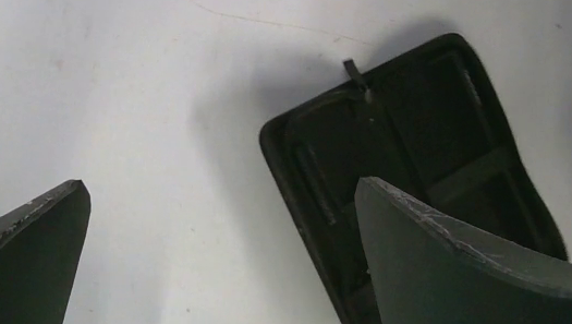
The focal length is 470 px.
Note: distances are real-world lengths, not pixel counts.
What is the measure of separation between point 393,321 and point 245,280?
225 mm

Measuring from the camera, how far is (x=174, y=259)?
1.063 feet

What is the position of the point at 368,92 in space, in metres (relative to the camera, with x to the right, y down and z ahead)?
(0.061, -0.053, 0.363)

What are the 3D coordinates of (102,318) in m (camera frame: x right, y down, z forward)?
(-0.123, 0.105, 0.307)

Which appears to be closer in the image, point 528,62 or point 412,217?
point 412,217

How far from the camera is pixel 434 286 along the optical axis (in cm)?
10.2

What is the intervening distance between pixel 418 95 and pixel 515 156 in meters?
0.094

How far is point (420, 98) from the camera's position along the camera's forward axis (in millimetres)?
379

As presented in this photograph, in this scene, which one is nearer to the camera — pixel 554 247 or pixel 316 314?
pixel 316 314

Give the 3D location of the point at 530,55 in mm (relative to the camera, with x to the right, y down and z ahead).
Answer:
(208, -93, 427)

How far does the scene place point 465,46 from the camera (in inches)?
15.25

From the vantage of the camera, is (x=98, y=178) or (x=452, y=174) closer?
(x=98, y=178)

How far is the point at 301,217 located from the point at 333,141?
0.219ft

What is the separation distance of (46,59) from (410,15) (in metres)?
0.284

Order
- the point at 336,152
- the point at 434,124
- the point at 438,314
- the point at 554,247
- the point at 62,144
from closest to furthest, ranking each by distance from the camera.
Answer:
the point at 438,314
the point at 62,144
the point at 336,152
the point at 434,124
the point at 554,247

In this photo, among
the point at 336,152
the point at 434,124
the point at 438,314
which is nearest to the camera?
the point at 438,314

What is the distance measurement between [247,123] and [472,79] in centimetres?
18.5

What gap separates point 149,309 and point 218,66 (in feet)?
0.583

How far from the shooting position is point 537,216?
408 mm

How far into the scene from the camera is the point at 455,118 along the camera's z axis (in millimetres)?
389

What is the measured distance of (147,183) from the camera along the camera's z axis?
31.9cm

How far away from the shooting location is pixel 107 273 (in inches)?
12.17

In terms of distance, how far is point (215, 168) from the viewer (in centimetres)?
33.5
